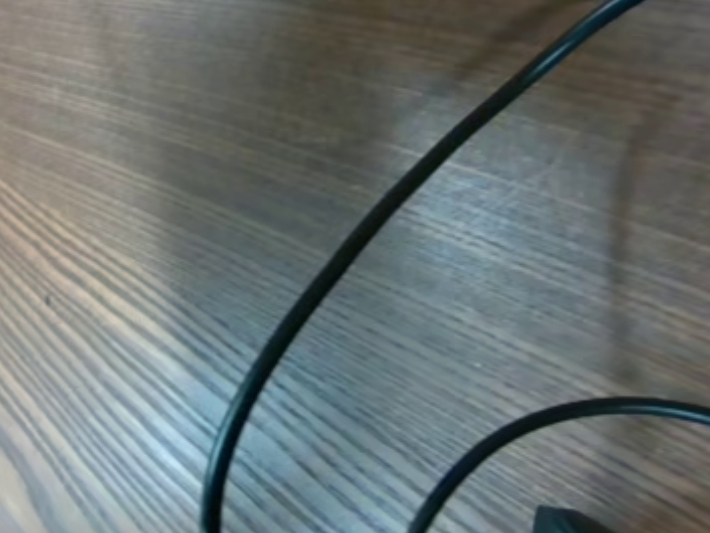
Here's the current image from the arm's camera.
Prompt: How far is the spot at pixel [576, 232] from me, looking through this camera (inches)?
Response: About 6.1 inches.

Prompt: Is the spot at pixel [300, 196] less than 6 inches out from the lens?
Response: No.

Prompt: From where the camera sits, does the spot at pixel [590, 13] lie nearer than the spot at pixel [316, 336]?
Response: Yes.

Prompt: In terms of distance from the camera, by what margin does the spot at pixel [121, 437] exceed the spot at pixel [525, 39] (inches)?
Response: About 3.2 inches.

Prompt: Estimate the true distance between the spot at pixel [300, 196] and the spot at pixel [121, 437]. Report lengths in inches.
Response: About 4.9 inches.

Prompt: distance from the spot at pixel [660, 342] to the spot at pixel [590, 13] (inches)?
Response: About 2.9 inches.

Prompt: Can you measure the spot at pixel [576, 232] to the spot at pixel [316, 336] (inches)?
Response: About 3.0 inches.

